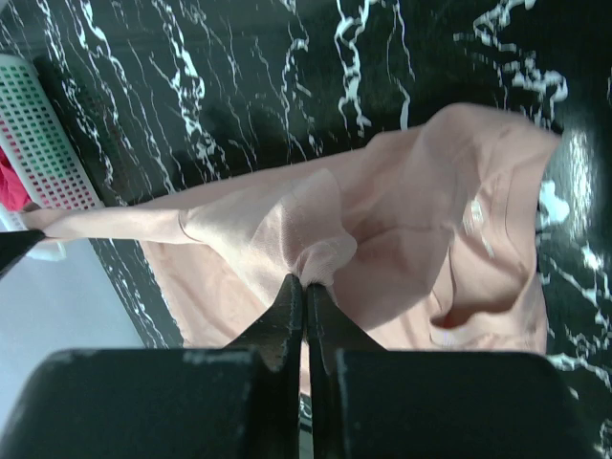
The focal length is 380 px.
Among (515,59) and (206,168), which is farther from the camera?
(206,168)

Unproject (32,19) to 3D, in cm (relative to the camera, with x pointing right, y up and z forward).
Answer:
(-40.2, 30.9, 53.7)

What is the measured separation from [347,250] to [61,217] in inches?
20.34

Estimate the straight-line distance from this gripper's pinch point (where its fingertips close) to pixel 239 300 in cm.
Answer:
41.0

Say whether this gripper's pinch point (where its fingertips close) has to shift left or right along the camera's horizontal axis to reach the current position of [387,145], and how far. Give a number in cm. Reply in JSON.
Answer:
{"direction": "right", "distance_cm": 5.9}

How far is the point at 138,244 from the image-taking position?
0.667 m

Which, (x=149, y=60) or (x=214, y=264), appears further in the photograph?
(x=214, y=264)

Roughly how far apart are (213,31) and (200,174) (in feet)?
0.562

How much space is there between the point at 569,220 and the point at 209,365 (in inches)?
11.36

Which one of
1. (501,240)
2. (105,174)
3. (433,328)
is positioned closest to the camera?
(501,240)

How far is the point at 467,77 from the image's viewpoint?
9.87 inches

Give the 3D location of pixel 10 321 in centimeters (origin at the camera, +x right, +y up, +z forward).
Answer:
(-60.9, -17.9, 75.2)

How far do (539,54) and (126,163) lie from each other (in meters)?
0.536

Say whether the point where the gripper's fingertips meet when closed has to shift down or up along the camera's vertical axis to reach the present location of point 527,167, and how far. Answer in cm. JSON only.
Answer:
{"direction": "up", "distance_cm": 6.3}

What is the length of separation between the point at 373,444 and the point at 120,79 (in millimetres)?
558

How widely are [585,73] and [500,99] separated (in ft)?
0.150

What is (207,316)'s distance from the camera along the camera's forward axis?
0.622 m

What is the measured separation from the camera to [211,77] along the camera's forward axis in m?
0.386

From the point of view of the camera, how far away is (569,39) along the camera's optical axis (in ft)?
0.696

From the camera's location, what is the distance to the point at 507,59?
0.233 meters

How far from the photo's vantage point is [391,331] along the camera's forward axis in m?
0.379

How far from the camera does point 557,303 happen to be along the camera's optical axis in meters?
0.282

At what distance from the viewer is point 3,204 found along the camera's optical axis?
0.649 m

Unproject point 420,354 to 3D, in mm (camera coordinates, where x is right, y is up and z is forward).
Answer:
(10, -11, 34)

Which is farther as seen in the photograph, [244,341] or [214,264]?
[214,264]

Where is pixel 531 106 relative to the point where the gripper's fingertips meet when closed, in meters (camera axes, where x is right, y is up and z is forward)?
(0.143, 0.100, 0.087)

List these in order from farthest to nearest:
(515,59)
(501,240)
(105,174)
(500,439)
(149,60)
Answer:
(105,174) → (149,60) → (501,240) → (515,59) → (500,439)
